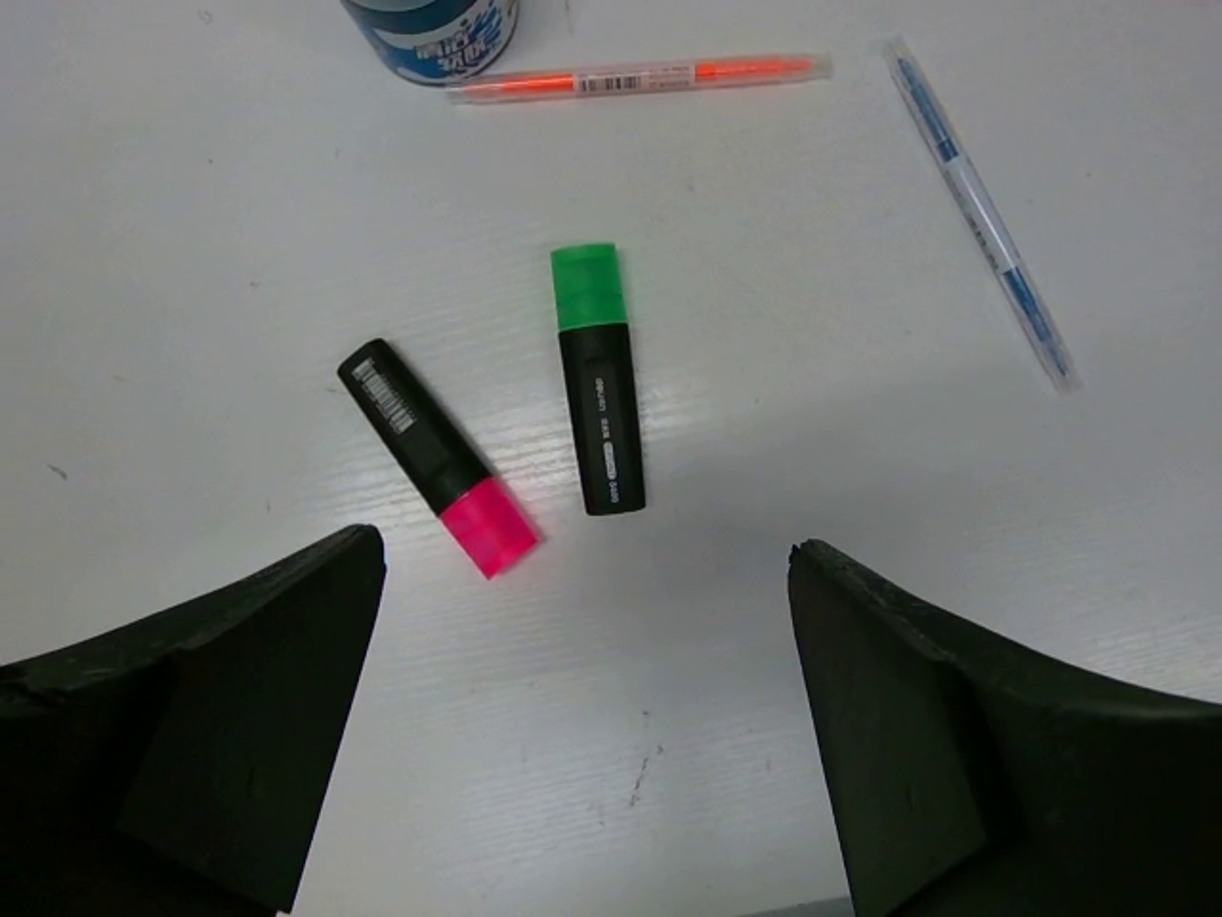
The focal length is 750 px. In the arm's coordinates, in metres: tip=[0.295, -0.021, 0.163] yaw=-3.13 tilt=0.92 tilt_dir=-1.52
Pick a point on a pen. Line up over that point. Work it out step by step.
Pen: pixel (965, 182)
Going straight down, the gripper lands at: (620, 522)
Gap right in the picture ~ 0.135 m
Gap up in the picture ~ 0.132 m
Picture right, in the arm's axes = (cos(yaw), sin(yaw)) = (cos(-3.13), sin(-3.13)) = (-1.000, -0.012)
Picture up, in the arm's axes = (-sin(yaw), cos(yaw)) = (0.012, -1.000)
Move = gap right * picture right + gap up * picture up = 0.135 * (-1.000, -0.012) + 0.132 * (0.012, -1.000) = (-0.133, -0.134) m
Goal = tip + move = (0.295, -0.021) + (-0.133, -0.134) = (0.162, -0.155) m
Distance to move = sqrt((-0.133)**2 + (-0.134)**2) = 0.189 m
Lined up before moving (within 0.02 m)? 0.189 >= 0.02, so no
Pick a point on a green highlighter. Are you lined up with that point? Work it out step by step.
Green highlighter: pixel (596, 342)
Going straight down, the gripper lands at: (620, 522)
Gap right in the picture ~ -0.008 m
Gap up in the picture ~ 0.068 m
Picture right, in the arm's axes = (cos(yaw), sin(yaw)) = (cos(-3.13), sin(-3.13)) = (-1.000, -0.012)
Picture up, in the arm's axes = (-sin(yaw), cos(yaw)) = (0.012, -1.000)
Move = gap right * picture right + gap up * picture up = -0.008 * (-1.000, -0.012) + 0.068 * (0.012, -1.000) = (0.009, -0.068) m
Goal = tip + move = (0.295, -0.021) + (0.009, -0.068) = (0.304, -0.089) m
Distance to move = sqrt(0.009**2 + (-0.068)**2) = 0.069 m
Lined up (within 0.02 m)? 0.069 >= 0.02, so no
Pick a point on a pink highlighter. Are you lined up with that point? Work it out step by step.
Pink highlighter: pixel (472, 505)
Going straight down, the gripper lands at: (620, 522)
Gap right in the picture ~ -0.056 m
Gap up in the picture ~ 0.007 m
Picture right, in the arm's axes = (cos(yaw), sin(yaw)) = (cos(-3.13), sin(-3.13)) = (-1.000, -0.012)
Picture up, in the arm's axes = (-sin(yaw), cos(yaw)) = (0.012, -1.000)
Move = gap right * picture right + gap up * picture up = -0.056 * (-1.000, -0.012) + 0.007 * (0.012, -1.000) = (0.056, -0.006) m
Goal = tip + move = (0.295, -0.021) + (0.056, -0.006) = (0.351, -0.027) m
Distance to move = sqrt(0.056**2 + (-0.006)**2) = 0.056 m
Lined up (within 0.02 m)? 0.056 >= 0.02, so no
